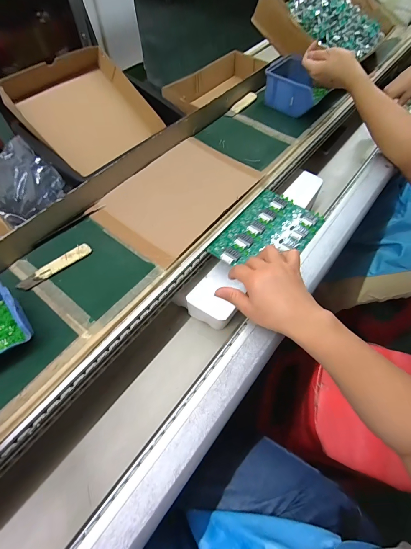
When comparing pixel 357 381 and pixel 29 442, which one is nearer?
pixel 357 381

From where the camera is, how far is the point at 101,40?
205.9 cm

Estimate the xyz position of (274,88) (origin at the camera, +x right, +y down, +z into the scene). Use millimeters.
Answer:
(157, -417, 636)

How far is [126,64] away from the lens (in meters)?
2.277

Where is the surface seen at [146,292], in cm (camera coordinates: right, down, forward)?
(-8.5, 2.8, 39.9)

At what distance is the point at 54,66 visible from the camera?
22.74 inches

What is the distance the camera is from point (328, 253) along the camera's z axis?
1.425 ft

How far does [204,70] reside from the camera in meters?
0.886

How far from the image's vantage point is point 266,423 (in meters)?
0.783

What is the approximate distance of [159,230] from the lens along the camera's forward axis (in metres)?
0.459

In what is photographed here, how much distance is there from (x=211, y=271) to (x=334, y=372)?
0.857 feet

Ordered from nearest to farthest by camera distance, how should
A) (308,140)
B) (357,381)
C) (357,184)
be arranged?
1. (357,381)
2. (357,184)
3. (308,140)

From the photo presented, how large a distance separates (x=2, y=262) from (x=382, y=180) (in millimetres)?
686

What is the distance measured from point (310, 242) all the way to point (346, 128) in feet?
1.891

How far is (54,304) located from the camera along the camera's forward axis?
39.2 centimetres

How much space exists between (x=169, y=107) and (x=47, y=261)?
1.435 ft

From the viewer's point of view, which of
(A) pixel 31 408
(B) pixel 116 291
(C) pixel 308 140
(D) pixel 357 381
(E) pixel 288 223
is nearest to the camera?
(D) pixel 357 381

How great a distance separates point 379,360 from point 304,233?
0.793 feet

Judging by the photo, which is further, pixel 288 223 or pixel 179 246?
pixel 288 223

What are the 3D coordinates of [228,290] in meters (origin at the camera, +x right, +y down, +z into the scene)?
(0.032, 0.023, 0.372)

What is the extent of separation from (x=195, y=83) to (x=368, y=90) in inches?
21.43

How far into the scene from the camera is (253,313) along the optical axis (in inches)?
13.58

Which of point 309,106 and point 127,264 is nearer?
point 127,264
